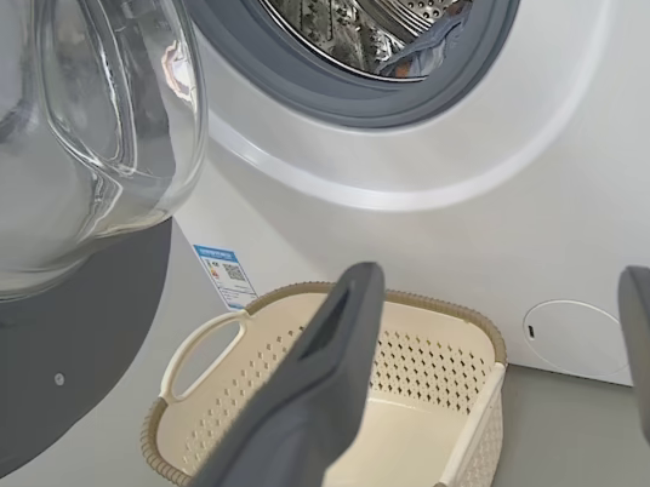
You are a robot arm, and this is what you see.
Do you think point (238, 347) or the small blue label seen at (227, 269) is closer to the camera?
point (238, 347)
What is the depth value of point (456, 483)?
39.0 centimetres
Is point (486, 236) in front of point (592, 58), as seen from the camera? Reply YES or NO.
NO
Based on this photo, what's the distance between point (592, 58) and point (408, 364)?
35.6 centimetres
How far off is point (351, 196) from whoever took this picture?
56.1 centimetres
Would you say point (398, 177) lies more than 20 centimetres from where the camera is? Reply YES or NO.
YES
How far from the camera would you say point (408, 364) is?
60.1 centimetres
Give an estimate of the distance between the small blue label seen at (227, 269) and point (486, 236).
34.8 centimetres
